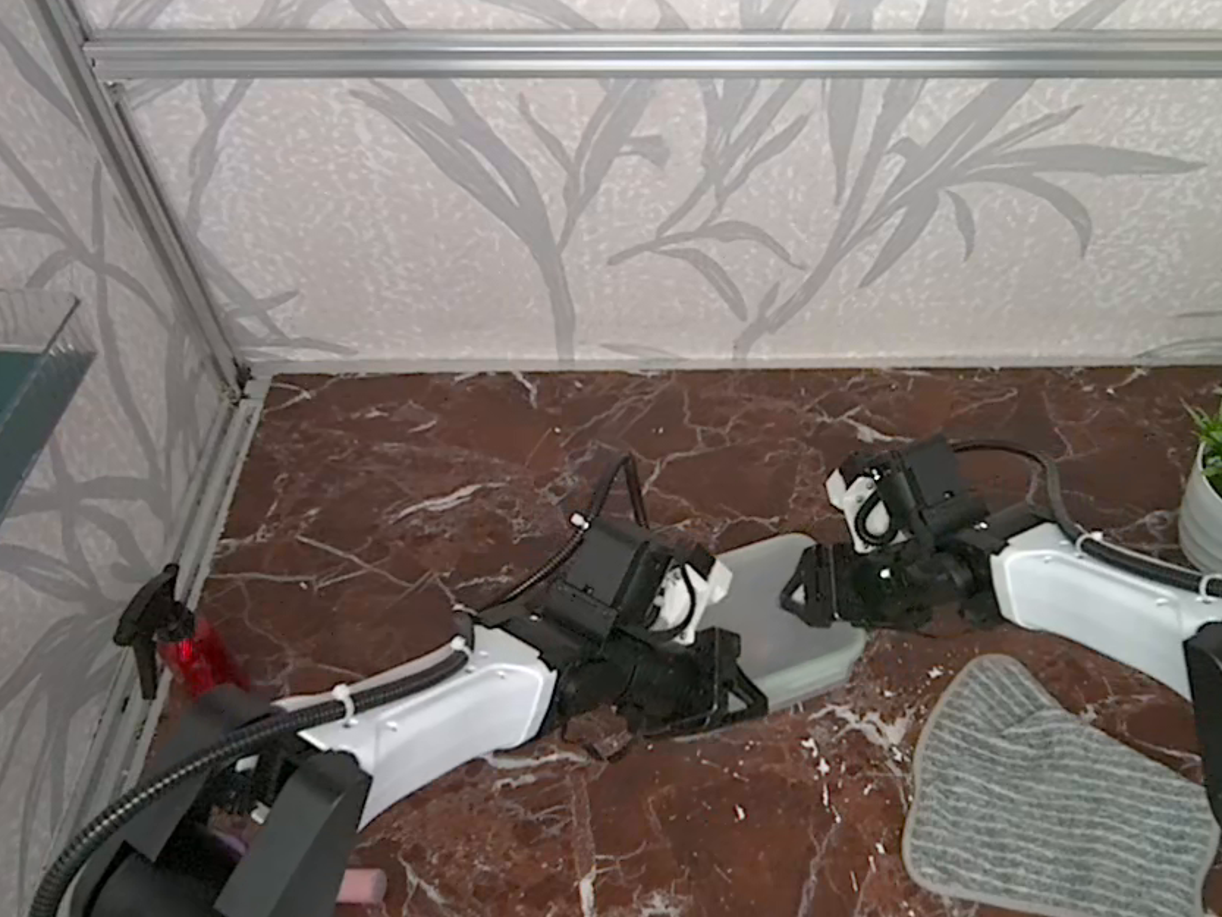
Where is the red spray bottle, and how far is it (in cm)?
(159, 628), 85.7 cm
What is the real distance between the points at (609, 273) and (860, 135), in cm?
30.4
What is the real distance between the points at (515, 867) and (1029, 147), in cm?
81.9
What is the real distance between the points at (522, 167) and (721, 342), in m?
0.31
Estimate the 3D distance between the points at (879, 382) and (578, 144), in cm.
42.5
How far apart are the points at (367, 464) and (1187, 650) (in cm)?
86.0
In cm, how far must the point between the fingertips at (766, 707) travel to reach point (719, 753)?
10.1
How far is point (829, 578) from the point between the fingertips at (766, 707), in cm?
11.5
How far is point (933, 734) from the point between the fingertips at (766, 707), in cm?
17.7
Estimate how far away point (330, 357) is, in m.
1.26
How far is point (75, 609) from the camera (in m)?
0.98
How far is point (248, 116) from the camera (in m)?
1.02
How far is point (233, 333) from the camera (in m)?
1.22
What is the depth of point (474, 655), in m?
0.62
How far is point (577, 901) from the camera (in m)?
0.86
